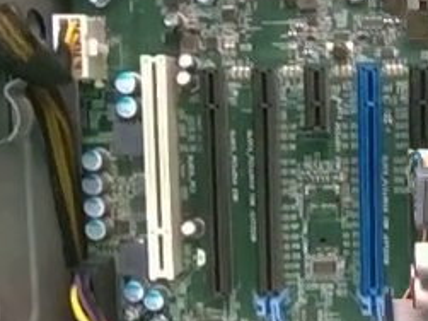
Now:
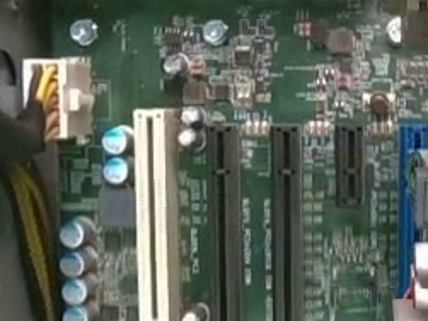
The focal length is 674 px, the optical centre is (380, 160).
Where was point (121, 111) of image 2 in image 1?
[130, 60]
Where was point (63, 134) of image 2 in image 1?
[85, 74]
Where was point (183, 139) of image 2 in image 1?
[180, 79]
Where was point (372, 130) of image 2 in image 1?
[335, 72]
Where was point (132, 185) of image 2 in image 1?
[139, 118]
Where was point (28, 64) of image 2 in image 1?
[56, 18]
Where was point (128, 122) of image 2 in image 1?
[136, 68]
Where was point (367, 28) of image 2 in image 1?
out of view
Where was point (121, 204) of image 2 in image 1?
[131, 135]
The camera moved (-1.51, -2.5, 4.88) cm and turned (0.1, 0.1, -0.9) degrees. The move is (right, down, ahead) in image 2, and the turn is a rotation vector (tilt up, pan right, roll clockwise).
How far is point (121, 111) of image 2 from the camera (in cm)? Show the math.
In image 1: (130, 60)
Lens distortion: small
With the camera's turn undone = (130, 60) rotated by (-0.1, -0.1, 0.9) degrees = (130, 57)
Parallax in y = 57 - 111 = -54 px
Pixels from centre = 57 - 160 = -103 px
Depth = (focal length * move down - pixels from centre * move ahead) / parallax = (674 * (-2.5) - (-103) * 4.88) / (-54) = (-1685 - (-502.64)) / (-54) = -1182.36 / (-54) = 21.9 cm
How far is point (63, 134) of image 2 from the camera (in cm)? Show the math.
In image 1: (85, 74)
Lens distortion: small
With the camera's turn undone = (85, 74) rotated by (-0.1, -0.1, 0.9) degrees = (85, 70)
Parallax in y = 70 - 134 = -64 px
Pixels from centre = 70 - 160 = -90 px
Depth = (focal length * move down - pixels from centre * move ahead) / parallax = (674 * (-2.5) - (-90) * 4.88) / (-64) = (-1685 - (-439.2)) / (-64) = -1245.8 / (-64) = 19.5 cm
